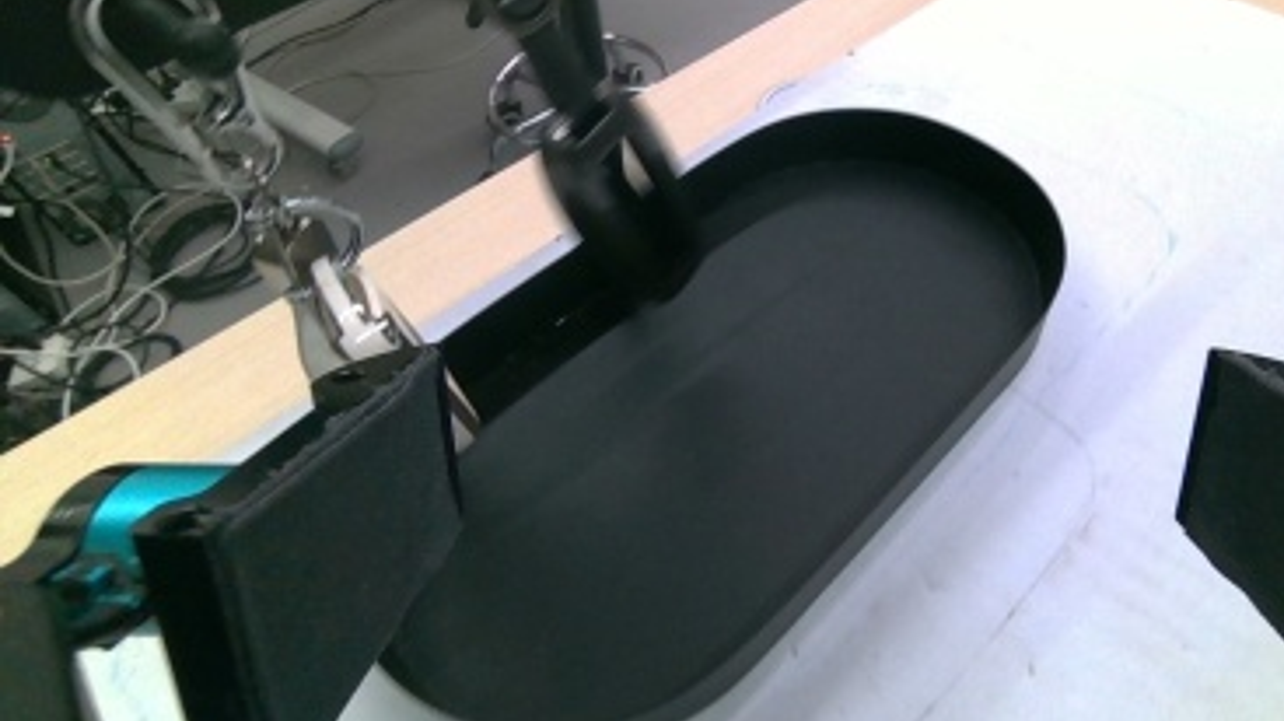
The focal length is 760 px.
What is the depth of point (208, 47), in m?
0.111
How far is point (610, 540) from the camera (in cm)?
25.7
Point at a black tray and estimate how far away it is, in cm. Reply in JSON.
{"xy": [722, 425], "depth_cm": 28.2}
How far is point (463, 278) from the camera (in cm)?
35.6
